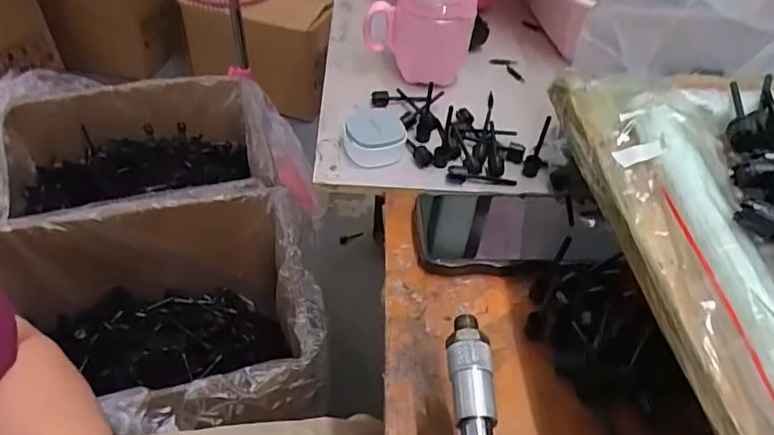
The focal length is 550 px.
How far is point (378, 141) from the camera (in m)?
0.48
